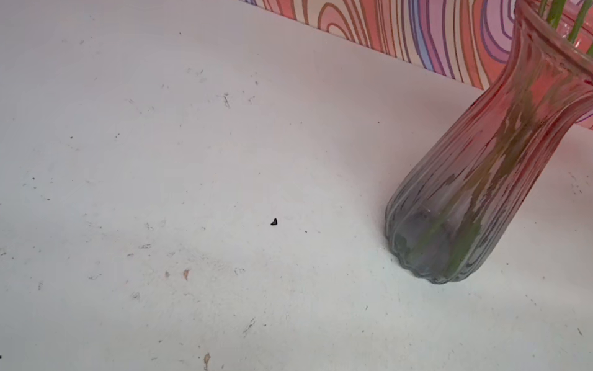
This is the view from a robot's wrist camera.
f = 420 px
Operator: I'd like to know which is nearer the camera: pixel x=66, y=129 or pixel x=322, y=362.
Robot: pixel x=322, y=362
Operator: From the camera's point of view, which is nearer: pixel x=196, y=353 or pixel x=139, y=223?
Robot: pixel x=196, y=353
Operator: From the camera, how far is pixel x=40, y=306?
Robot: 27.9 cm
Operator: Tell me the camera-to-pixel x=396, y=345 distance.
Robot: 31.4 cm
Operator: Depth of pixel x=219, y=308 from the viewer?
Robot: 30.2 cm
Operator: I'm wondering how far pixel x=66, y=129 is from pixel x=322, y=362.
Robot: 26.9 cm
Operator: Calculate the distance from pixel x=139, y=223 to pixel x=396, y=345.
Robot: 21.6 cm
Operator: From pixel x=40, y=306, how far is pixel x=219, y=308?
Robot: 10.4 cm
